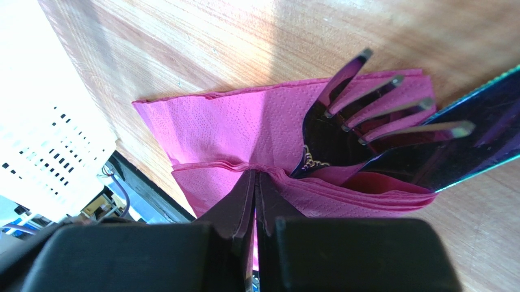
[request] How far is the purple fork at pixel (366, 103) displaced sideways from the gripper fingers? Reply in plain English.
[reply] About 3.3 cm to the right, I think.
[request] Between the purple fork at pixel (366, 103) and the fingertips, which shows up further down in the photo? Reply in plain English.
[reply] In the photo, the fingertips appear further down.
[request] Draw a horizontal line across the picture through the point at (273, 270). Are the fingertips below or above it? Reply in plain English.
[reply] The fingertips appear above the point at (273, 270) in the picture.
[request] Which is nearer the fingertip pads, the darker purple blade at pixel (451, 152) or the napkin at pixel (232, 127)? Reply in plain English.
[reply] the napkin
